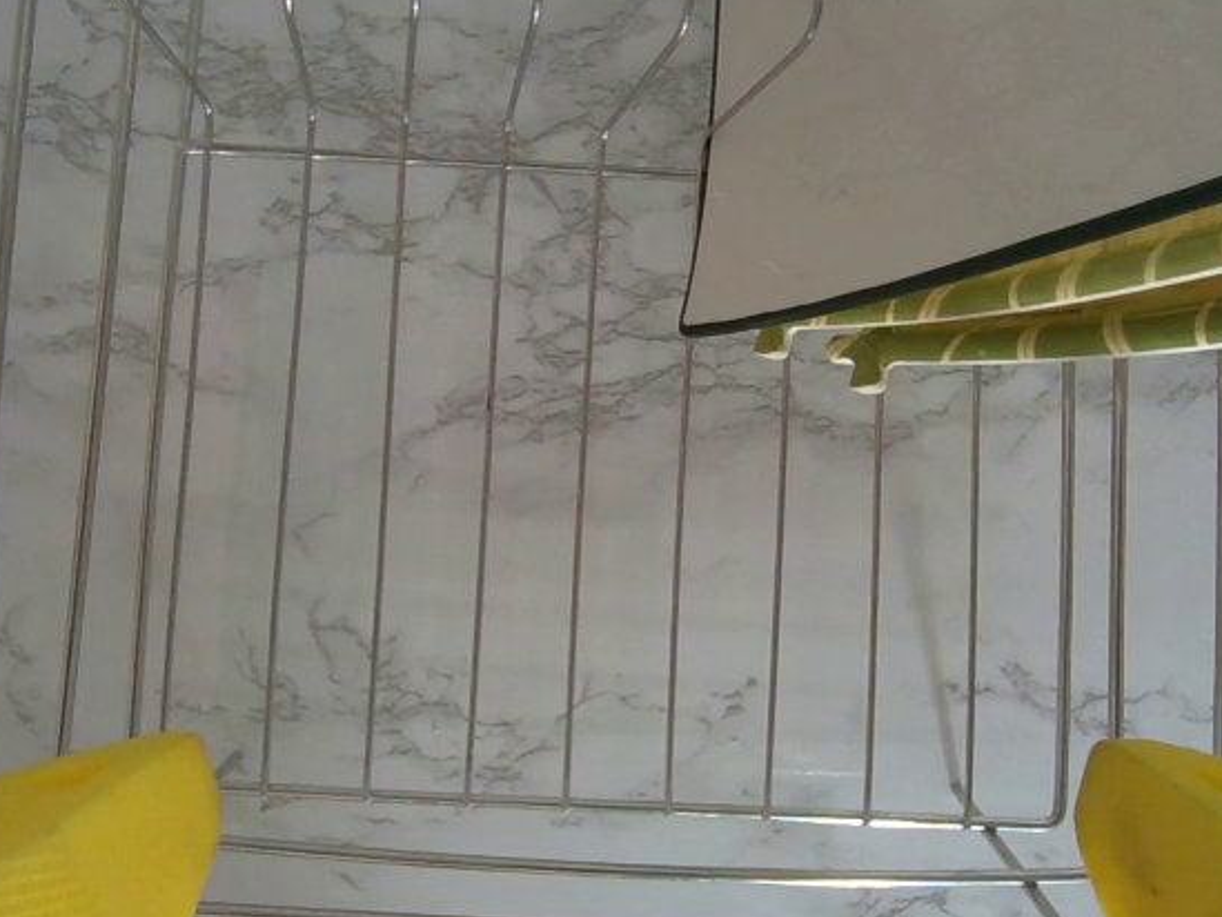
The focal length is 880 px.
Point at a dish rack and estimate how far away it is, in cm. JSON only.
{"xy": [809, 526], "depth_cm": 29.1}
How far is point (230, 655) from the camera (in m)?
0.285
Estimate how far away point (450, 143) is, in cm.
29.7
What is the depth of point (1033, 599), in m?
0.291
